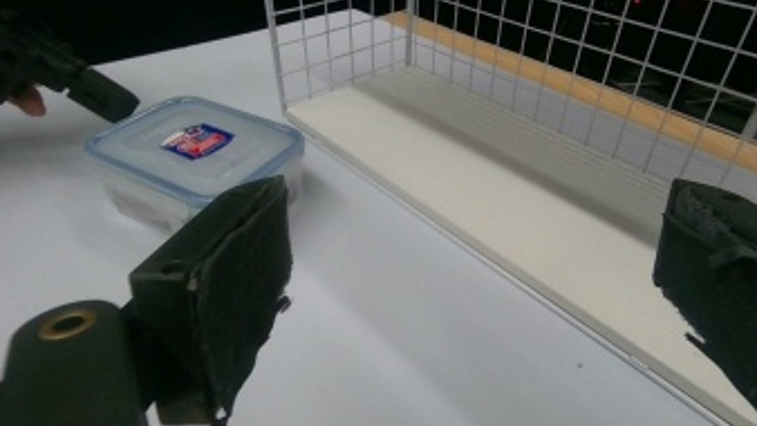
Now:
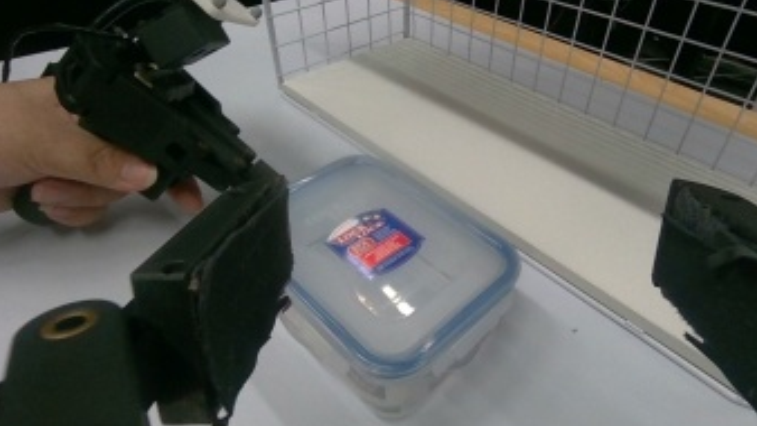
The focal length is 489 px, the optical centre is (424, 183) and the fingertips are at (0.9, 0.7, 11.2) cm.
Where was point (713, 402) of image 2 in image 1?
out of view
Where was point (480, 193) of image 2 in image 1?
[483, 225]
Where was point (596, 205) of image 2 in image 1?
[599, 238]
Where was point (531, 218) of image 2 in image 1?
[535, 251]
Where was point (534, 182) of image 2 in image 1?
[536, 214]
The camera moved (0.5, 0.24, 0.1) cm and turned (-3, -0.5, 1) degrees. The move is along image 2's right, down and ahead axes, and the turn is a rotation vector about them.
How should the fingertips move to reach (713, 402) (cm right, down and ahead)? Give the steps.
Match in image 1: out of view, so can't triangulate
Estimated depth ≈ 22.4 cm
Right of the camera ≈ 13.4 cm
Down from the camera ≈ 10.2 cm
From the fingertips = (right, down, depth) - fingertips = (13.4, 10.2, 22.4) - (0.9, 0.7, 11.2) = (12.5, 9.5, 11.2) cm
If I closed now, would that point be between the fingertips? no
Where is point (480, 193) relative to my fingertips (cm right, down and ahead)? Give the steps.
Match in image 1: (483, 225)
Lens distortion: small
With the camera's turn undone = (483, 225) rotated by (3, 0.5, -1) degrees = (488, 198)
Parallax in x = 488 - 480 = 8 px, too small to triangulate
Estimated depth ≈ 31.5 cm
Right of the camera = (x - centre x) * depth / focal length = (480 - 424) * 31.5 / 489 = 3.6 cm
Down from the camera = (y - centre y) * depth / focal length = (193 - 183) * 31.5 / 489 = 0.6 cm
From the fingertips = (right, down, depth) - fingertips = (3.6, 0.6, 31.5) - (0.9, 0.7, 11.2) = (2.7, -0.1, 20.3) cm
If I closed now, would that point be between the fingertips? no
